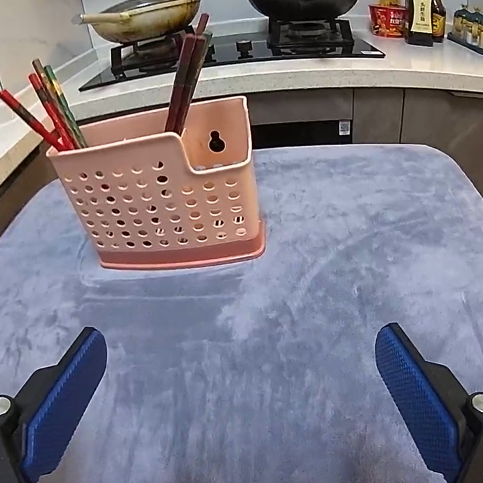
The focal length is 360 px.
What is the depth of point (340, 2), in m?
0.722
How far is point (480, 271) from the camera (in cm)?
28.9
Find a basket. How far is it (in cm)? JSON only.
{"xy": [155, 197], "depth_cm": 30.4}
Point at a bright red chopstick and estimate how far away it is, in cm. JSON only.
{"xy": [6, 97], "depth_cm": 22.1}
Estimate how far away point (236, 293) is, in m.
0.320
